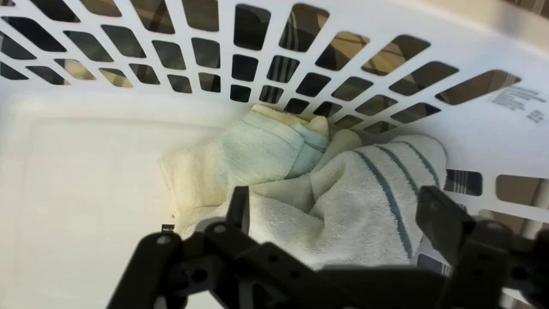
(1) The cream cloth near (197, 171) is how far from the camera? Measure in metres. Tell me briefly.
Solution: Looks like 0.384 m.
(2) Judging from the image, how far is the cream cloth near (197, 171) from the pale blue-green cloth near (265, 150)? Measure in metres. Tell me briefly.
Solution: My estimate is 0.096 m.
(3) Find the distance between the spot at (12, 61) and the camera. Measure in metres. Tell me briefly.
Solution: That's 0.296 m.
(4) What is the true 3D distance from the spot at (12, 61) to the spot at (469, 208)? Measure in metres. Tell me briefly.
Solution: About 0.451 m.
